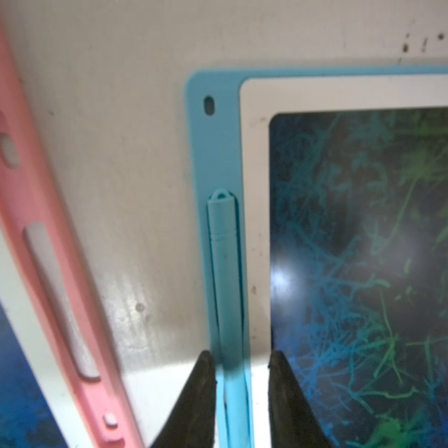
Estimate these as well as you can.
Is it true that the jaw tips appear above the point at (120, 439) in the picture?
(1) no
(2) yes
(2)
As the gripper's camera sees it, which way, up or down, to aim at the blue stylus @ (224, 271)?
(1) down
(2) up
(2)
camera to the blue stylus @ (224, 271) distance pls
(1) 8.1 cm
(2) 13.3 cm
(1)
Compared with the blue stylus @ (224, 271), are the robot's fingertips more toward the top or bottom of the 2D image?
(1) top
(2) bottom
(2)
